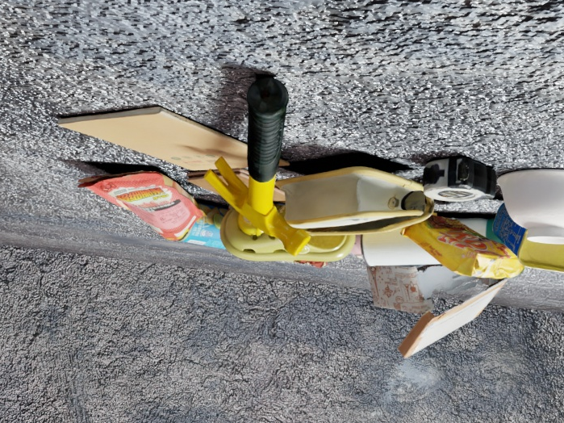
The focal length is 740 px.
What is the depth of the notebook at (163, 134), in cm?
78.9
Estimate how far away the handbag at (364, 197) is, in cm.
85.4
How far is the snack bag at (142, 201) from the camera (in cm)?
104.9
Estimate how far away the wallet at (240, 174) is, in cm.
96.9
